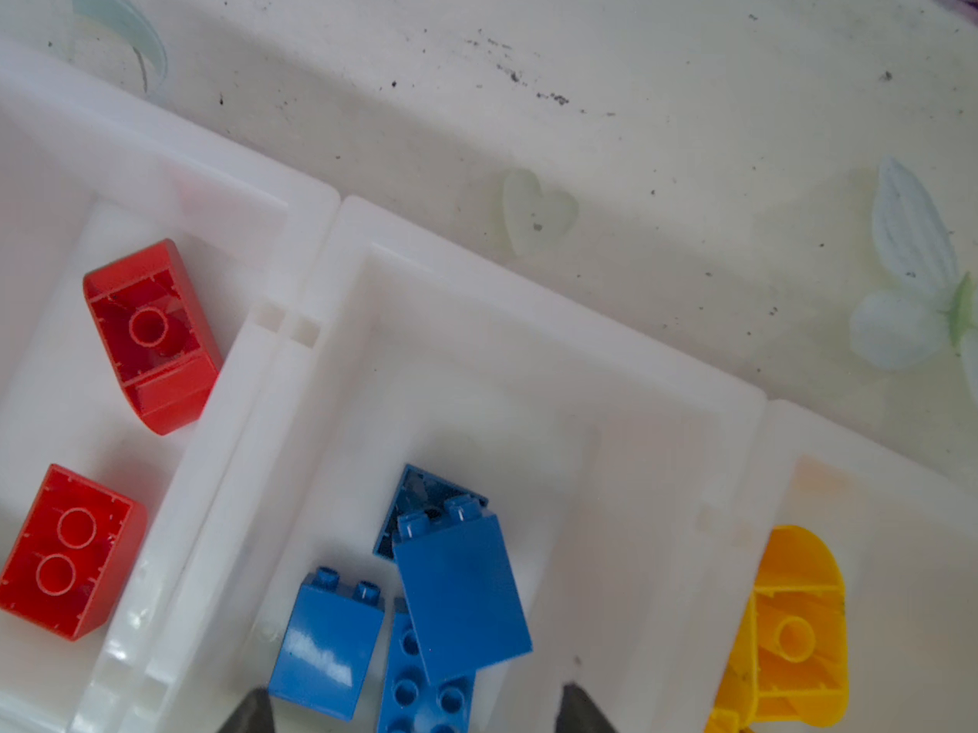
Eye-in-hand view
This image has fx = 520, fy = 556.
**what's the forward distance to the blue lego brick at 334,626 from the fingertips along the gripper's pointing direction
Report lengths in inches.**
2.8 in

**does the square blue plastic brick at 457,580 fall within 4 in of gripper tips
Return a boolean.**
true

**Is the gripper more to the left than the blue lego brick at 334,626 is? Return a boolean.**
false

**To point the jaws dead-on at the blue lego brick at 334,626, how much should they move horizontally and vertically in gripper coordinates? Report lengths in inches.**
1.2 in left, then 2.2 in down

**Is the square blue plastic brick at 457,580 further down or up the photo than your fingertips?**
up

